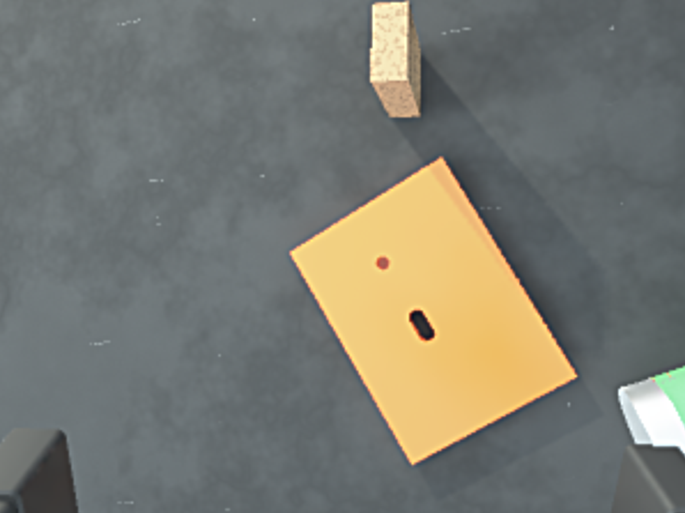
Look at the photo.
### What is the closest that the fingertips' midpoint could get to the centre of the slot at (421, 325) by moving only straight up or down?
~1.2 cm.

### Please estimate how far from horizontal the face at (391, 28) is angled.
~0 degrees.

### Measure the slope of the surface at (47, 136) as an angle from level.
~0 degrees.

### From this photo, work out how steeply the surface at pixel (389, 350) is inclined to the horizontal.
~0 degrees.

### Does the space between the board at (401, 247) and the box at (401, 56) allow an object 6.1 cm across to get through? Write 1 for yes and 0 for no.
0

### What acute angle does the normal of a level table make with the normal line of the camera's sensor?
~12 degrees.

